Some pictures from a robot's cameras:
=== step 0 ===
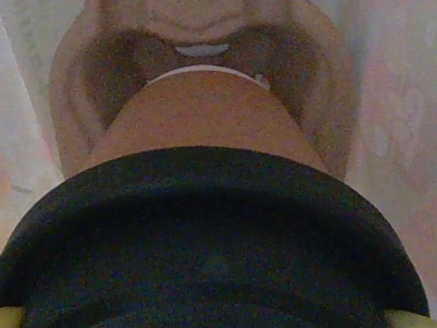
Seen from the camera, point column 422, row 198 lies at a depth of 15.4 cm.
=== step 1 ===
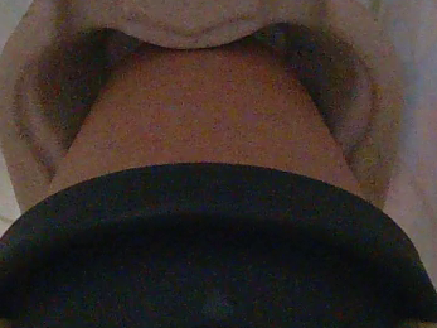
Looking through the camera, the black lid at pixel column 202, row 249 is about 7.3 cm away.
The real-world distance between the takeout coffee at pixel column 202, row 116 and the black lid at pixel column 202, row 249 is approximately 2.9 cm.
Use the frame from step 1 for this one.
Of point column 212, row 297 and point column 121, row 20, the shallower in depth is point column 212, row 297.
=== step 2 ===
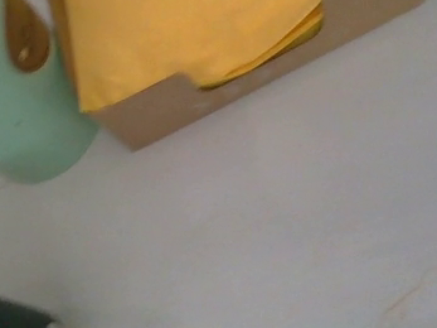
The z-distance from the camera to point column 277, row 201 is 28.5 cm.
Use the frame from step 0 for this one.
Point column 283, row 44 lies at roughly 17.9 cm from the camera.
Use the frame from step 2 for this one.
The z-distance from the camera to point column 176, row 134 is 32.2 cm.
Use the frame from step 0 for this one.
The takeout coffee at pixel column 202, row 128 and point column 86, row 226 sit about 3.7 cm from each other.
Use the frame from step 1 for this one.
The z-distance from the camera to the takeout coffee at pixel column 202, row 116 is 9.3 cm.
